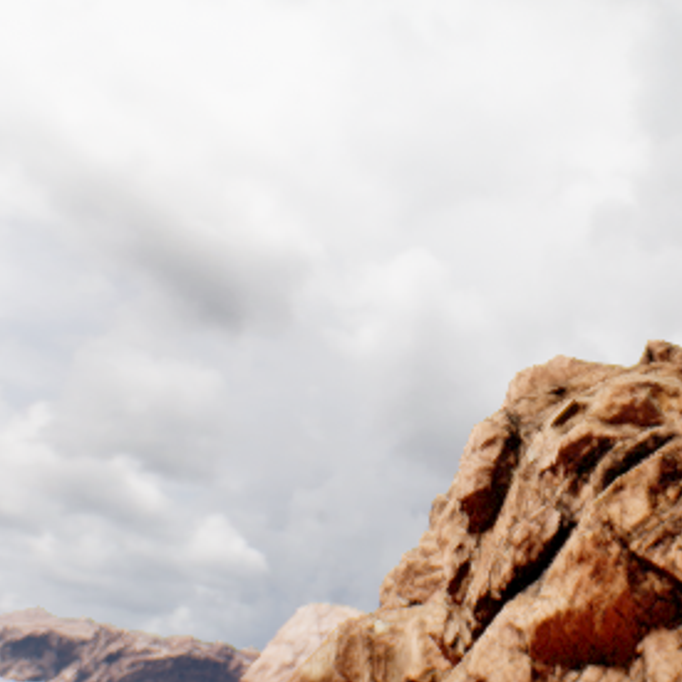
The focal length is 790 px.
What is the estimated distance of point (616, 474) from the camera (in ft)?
88.4

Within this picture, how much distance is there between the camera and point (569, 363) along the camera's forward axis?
35268 mm

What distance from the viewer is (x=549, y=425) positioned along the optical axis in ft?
96.5

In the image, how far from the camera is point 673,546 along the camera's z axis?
80.1 ft

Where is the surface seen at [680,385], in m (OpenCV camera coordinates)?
(13.82, 2.14, 30.71)

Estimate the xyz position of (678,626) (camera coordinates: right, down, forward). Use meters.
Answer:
(10.23, 8.66, 23.79)

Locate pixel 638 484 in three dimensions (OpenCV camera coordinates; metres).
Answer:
(10.02, 4.99, 25.99)

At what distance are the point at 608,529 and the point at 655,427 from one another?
5.07 metres

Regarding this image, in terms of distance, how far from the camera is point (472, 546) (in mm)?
30009

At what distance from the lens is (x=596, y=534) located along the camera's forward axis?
25101 millimetres

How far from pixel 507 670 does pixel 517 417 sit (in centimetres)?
963

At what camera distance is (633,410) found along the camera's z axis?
28.7 metres

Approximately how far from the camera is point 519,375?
34675 mm

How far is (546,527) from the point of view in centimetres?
2688
